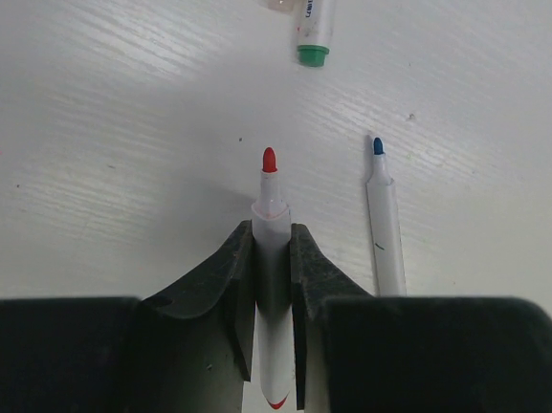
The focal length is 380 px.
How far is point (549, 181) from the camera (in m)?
0.193
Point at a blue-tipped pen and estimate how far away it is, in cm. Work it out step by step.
Pixel: (386, 230)
Opposite edges: (368, 216), (397, 213)
Span in pixels = sqrt((397 - 368)^2 + (216 - 213)^2) = 29 px
Real span ≈ 1.3 cm
Distance = focal length * real span / span in pixels = 380 * 1.3 / 29 = 17.0 cm
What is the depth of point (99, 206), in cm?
15.3
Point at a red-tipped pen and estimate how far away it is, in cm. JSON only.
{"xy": [271, 211], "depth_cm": 11.8}
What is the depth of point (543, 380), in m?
0.029
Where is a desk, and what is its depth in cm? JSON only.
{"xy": [96, 97], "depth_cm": 14.2}
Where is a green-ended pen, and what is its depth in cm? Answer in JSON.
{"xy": [317, 12], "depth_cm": 14.3}
